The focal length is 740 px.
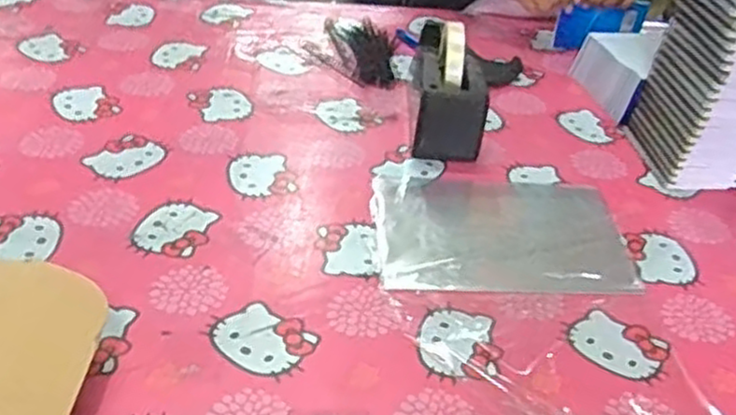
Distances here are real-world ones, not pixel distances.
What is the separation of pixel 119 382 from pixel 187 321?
0.080m

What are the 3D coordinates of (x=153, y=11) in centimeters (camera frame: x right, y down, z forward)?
(-32.7, -29.9, 114.3)

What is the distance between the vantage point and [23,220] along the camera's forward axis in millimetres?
742

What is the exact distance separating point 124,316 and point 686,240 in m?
0.586

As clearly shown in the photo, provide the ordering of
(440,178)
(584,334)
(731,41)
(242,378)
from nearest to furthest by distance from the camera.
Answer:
1. (242,378)
2. (584,334)
3. (731,41)
4. (440,178)

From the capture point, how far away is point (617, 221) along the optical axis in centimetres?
81.8

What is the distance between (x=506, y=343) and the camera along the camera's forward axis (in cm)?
66.3

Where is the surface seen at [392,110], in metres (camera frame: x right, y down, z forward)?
(0.032, -0.125, 0.964)

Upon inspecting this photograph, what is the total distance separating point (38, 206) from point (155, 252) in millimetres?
142

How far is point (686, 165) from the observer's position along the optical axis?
0.858 meters

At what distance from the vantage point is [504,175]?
87.6cm

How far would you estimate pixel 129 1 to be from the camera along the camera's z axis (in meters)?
1.173

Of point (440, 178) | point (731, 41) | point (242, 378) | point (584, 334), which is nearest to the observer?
point (242, 378)

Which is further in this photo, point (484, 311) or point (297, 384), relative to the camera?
point (484, 311)

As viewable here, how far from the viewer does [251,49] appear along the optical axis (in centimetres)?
107.5

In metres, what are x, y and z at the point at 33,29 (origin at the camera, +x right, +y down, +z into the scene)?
(-0.476, -0.253, 1.067)

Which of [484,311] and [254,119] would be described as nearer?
[484,311]

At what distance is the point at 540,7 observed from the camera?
44.85 inches

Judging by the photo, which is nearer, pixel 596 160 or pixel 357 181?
pixel 357 181

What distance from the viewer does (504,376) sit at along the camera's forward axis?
0.634 metres

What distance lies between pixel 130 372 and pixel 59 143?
357 mm

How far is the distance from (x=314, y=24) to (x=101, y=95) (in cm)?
36.7

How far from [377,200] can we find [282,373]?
0.256 m
